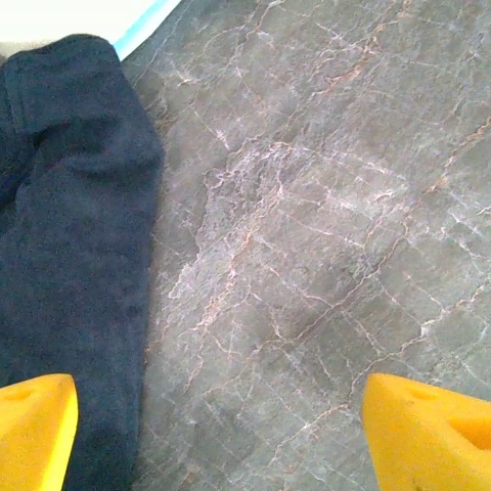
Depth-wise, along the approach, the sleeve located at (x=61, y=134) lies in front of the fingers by 13.1cm.
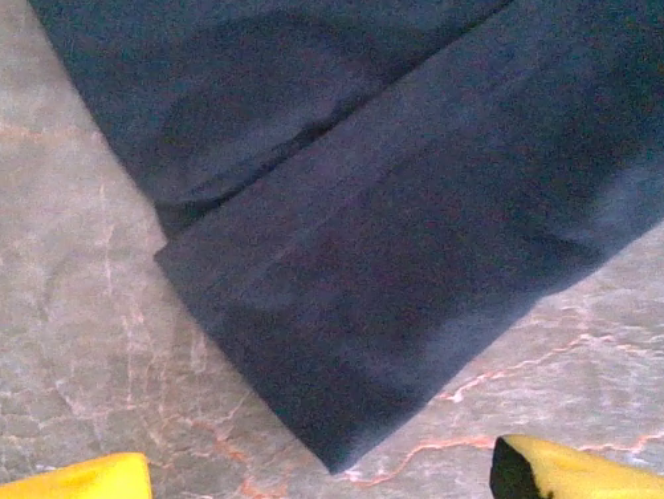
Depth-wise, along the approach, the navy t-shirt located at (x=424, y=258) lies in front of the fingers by 7.9cm.
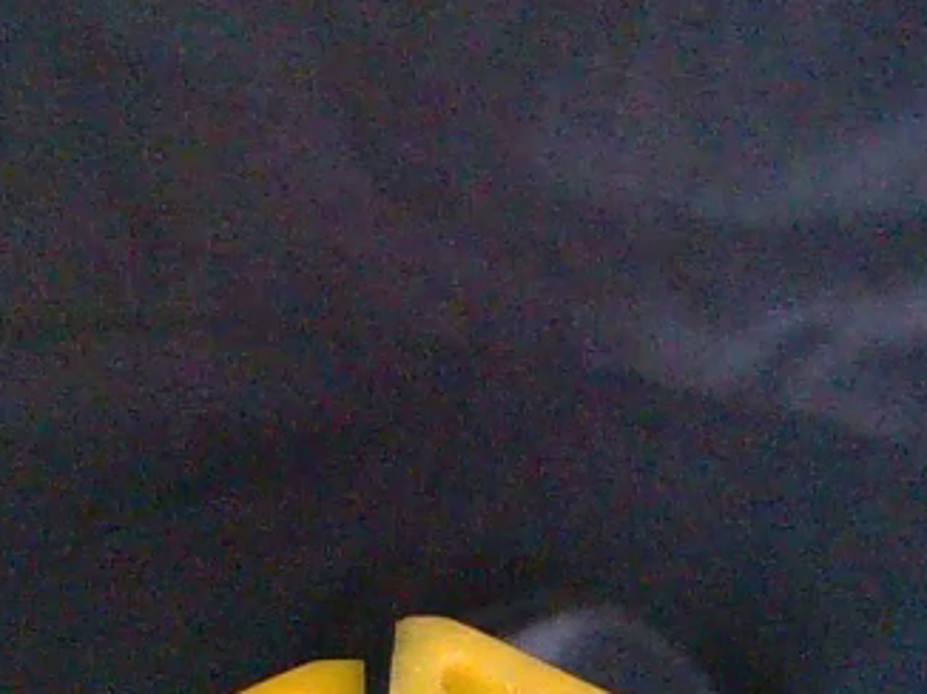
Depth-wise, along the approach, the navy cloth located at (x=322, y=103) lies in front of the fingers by 5.2cm.
